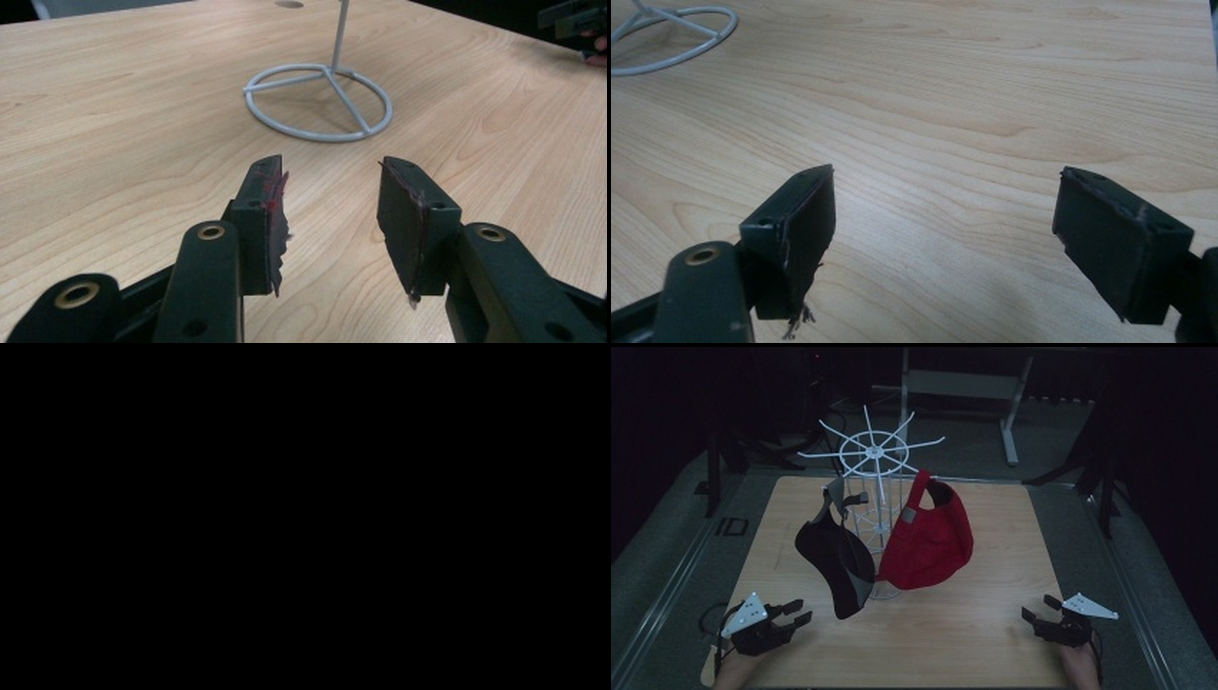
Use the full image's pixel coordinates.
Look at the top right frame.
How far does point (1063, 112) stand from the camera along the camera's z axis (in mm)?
183

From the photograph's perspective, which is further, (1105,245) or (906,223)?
(906,223)

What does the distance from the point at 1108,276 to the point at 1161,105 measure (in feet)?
0.516

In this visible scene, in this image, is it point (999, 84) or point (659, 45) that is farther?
point (659, 45)

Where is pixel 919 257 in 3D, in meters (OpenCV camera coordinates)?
(0.002, 0.037, 0.132)

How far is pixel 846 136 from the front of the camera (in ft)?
0.618

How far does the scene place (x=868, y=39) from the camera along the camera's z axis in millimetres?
271

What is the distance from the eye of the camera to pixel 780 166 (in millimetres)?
177

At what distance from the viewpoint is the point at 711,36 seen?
0.295 metres

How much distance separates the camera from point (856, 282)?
12.8cm

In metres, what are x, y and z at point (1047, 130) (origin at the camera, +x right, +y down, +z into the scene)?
(0.075, -0.023, 0.175)

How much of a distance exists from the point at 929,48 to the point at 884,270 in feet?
0.612

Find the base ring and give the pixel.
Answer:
(674, 36)

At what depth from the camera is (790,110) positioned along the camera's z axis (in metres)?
0.212

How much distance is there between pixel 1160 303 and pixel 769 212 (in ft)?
0.282

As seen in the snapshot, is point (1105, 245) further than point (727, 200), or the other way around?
point (727, 200)

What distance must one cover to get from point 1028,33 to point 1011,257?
0.197 m

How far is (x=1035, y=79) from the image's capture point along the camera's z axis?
207 millimetres
